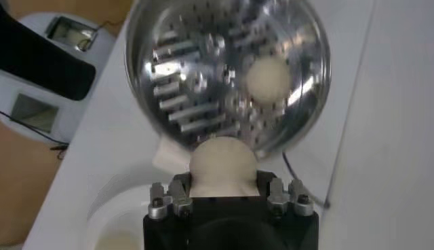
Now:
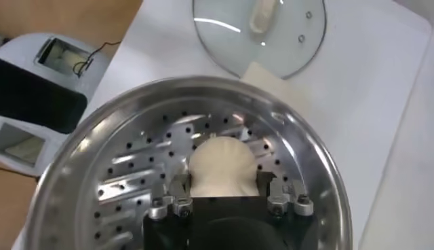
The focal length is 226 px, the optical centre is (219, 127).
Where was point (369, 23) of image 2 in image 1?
out of view
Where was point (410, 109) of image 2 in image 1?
[368, 30]
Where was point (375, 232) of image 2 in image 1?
[350, 122]
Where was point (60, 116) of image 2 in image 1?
[72, 83]
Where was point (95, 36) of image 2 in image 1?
[94, 18]
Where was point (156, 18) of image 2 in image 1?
out of view
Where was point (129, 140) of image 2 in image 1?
[172, 21]
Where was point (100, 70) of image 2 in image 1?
[104, 44]
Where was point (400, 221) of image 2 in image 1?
[368, 113]
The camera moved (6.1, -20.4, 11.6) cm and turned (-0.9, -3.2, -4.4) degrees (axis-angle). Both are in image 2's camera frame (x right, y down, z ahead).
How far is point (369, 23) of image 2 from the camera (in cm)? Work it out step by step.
In image 1: out of view, so can't triangulate
Estimated depth ≈ 47.2 cm
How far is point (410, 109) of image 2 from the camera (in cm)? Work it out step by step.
In image 1: (368, 30)
Lens distortion: small
Corrected for the turn = (368, 30) rotated by (0.9, 3.2, 4.4) degrees = (396, 35)
Parallax in y = 35 - 109 = -74 px
Pixels from centre = 35 - 127 = -92 px
Depth = (focal length × move down - pixels from centre × move ahead) / parallax = (226 × (-20.4) - (-92) × 11.6) / (-74) = (-4610.4 - (-1067.2)) / (-74) = -3543.2 / (-74) = 47.9 cm
